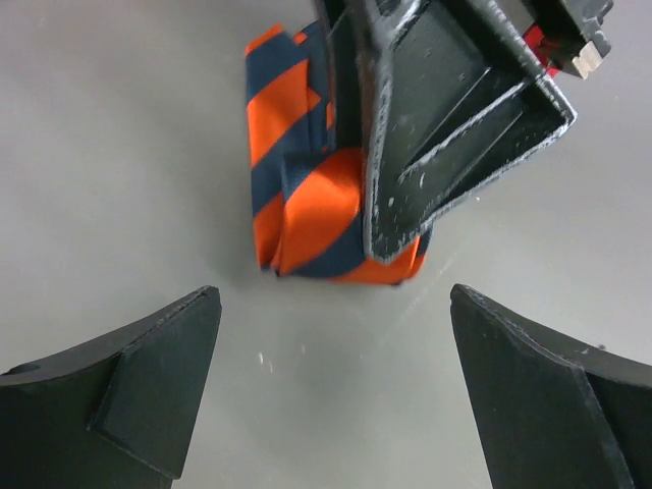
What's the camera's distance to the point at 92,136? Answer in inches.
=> 8.3 in.
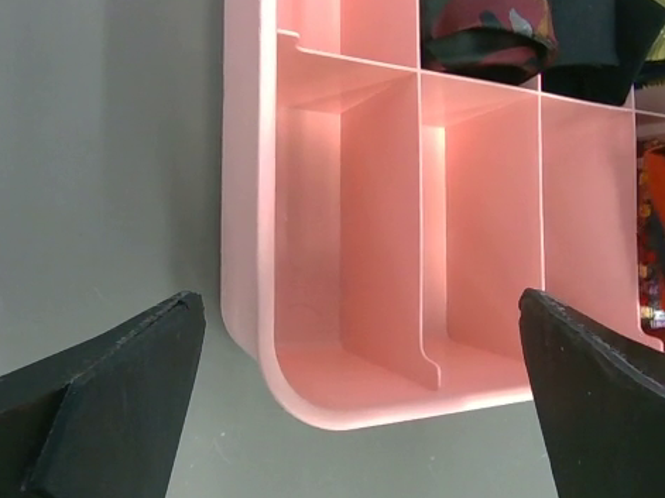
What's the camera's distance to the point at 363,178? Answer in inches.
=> 9.4 in.
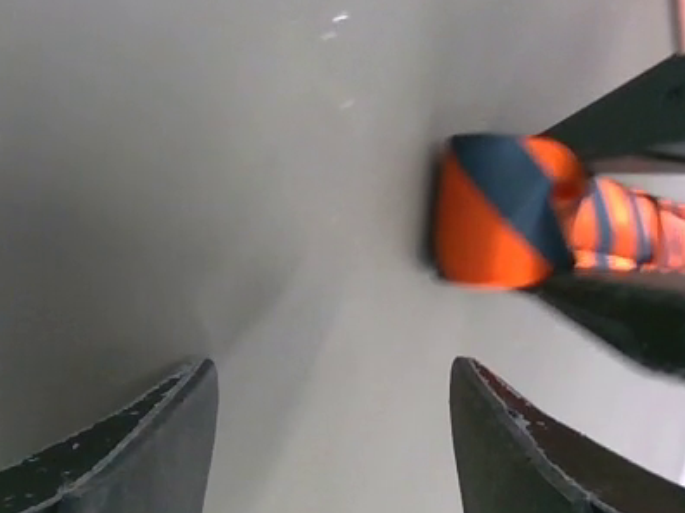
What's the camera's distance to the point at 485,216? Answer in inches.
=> 7.5 in.
